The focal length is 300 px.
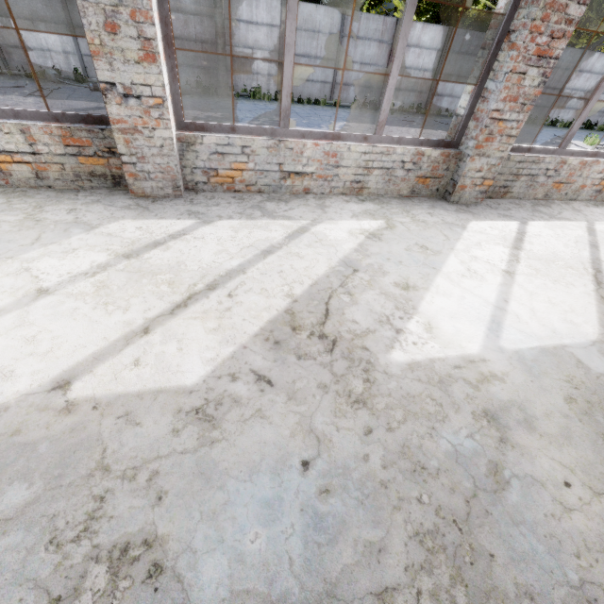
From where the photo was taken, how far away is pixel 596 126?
20.4 m

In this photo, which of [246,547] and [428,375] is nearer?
[246,547]

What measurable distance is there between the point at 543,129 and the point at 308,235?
22441 millimetres

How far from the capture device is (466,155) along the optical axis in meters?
4.30

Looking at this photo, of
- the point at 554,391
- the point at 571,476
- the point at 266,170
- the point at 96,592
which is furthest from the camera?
the point at 266,170

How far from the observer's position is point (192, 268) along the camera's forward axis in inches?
111

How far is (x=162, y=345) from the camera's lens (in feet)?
7.06

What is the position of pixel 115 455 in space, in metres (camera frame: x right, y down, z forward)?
(-0.99, 0.81, 1.60)

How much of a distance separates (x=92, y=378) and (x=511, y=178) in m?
6.07

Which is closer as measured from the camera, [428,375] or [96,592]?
[96,592]

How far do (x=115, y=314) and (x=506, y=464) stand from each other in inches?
111

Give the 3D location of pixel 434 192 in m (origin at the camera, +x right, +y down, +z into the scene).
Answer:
(2.09, -1.72, 4.76)

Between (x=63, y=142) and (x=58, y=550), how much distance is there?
12.7ft

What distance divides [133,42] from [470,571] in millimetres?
4558

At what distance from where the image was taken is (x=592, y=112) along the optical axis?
65.8ft

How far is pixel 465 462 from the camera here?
1781 mm

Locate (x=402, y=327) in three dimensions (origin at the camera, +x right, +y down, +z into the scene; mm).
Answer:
(851, 220, 2557)

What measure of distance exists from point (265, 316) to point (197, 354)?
0.61 meters

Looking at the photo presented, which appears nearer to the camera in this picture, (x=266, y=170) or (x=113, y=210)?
(x=113, y=210)

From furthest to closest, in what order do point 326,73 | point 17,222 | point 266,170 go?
1. point 326,73
2. point 266,170
3. point 17,222

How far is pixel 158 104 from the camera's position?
314 cm

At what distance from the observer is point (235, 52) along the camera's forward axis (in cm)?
1435

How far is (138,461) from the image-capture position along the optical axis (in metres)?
1.60
